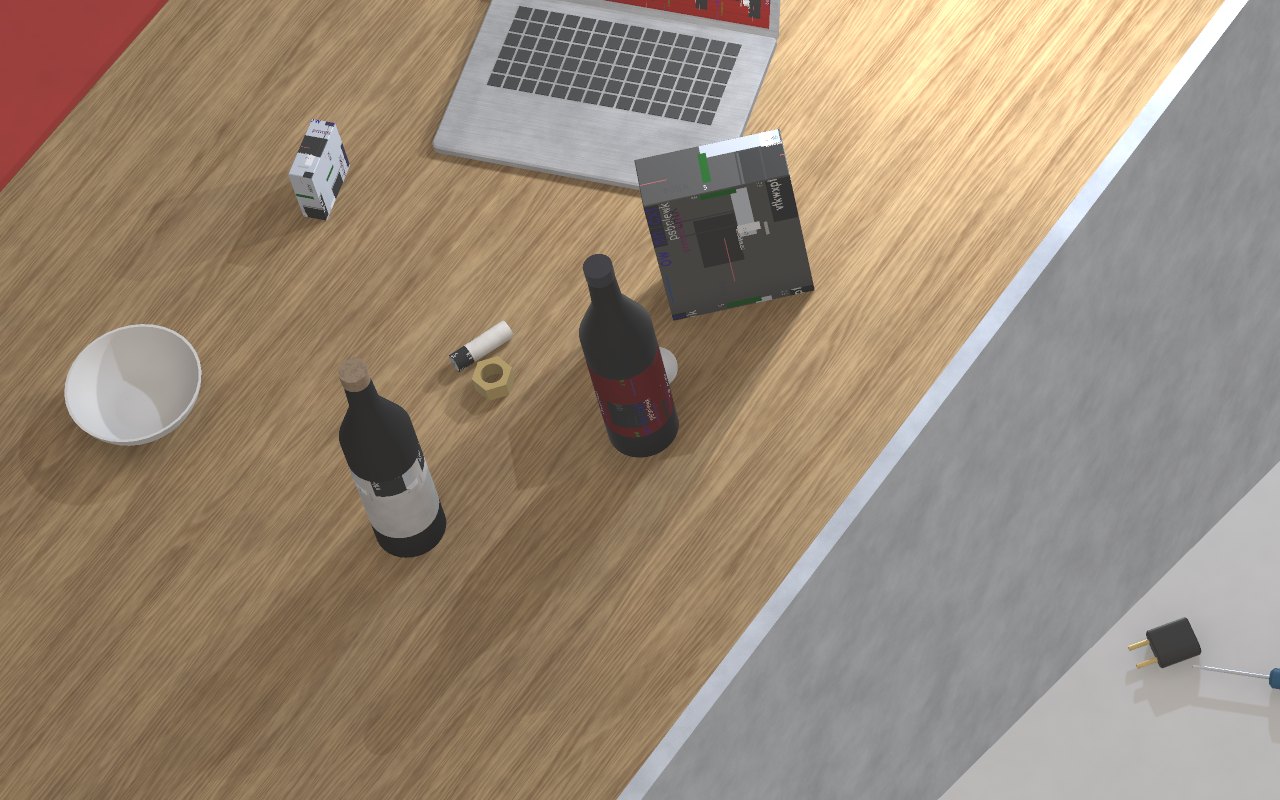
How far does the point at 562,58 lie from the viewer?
5291 mm

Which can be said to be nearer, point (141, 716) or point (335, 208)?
point (141, 716)

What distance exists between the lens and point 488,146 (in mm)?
5242

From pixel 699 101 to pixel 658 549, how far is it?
56.2 centimetres

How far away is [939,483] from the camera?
472.7 centimetres

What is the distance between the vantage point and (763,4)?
17.221ft

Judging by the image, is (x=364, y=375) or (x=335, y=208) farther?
(x=335, y=208)

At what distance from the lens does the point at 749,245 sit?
500.1 centimetres

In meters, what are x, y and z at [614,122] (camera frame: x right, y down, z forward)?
(-0.028, -0.304, 5.233)

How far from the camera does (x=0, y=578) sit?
16.559 feet

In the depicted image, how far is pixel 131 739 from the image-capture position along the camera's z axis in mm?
4915

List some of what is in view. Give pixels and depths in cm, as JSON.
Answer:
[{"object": "battery", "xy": [481, 346], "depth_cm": 509.1}]

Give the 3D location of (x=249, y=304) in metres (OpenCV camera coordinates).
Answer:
(-0.424, -0.104, 5.191)

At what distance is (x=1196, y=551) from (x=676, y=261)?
3.314ft

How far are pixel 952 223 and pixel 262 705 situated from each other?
900 millimetres

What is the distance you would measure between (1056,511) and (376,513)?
718mm

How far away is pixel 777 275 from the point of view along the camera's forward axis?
16.579 ft

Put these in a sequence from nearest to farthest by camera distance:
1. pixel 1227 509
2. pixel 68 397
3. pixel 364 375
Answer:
1. pixel 364 375
2. pixel 68 397
3. pixel 1227 509
